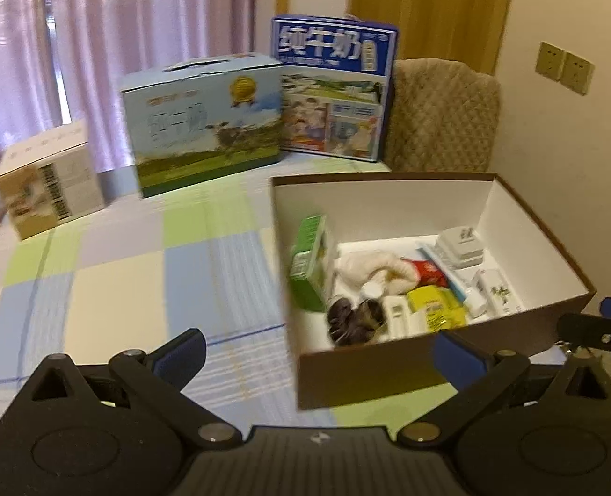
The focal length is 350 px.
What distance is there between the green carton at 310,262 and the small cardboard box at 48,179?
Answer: 45.0 centimetres
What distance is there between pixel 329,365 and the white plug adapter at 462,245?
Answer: 31.9 centimetres
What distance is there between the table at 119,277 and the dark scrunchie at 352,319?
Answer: 32.2 centimetres
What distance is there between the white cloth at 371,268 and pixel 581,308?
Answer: 26.4 centimetres
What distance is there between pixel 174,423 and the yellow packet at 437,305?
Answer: 39.3 centimetres
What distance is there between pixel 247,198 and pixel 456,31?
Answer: 68.2 centimetres
